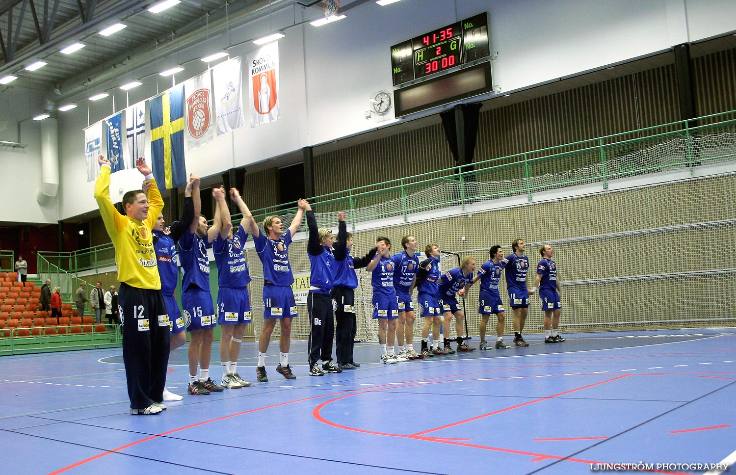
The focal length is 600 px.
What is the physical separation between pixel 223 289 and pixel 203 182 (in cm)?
2463

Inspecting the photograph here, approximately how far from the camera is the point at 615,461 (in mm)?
2855

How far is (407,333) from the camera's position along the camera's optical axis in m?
10.8

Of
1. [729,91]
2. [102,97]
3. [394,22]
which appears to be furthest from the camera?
[102,97]

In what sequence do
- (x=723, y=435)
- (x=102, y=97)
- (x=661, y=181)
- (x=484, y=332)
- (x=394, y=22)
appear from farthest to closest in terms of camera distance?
1. (x=102, y=97)
2. (x=394, y=22)
3. (x=661, y=181)
4. (x=484, y=332)
5. (x=723, y=435)

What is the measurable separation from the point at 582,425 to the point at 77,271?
35.8m

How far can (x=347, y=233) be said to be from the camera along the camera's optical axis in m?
9.15

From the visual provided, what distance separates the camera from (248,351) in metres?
18.1

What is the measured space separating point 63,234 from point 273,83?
2224 cm

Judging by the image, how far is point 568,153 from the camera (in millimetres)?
16688

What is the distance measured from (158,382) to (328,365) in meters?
3.33

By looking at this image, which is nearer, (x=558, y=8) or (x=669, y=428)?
(x=669, y=428)

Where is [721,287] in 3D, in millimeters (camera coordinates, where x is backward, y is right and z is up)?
(-14102, 8327, -1185)

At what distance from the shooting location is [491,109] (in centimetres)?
2259

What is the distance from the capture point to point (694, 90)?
16391 millimetres

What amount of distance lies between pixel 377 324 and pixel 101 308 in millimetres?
17644

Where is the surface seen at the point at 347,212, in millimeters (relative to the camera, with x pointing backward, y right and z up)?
(-22000, -766, 929)

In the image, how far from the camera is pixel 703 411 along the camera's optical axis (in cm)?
387

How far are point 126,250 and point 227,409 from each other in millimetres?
1728

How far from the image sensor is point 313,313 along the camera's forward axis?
8.48 metres

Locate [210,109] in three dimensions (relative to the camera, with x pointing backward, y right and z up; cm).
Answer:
(-2367, -624, 505)

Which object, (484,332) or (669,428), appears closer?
(669,428)

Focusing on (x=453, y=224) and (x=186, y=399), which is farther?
(x=453, y=224)
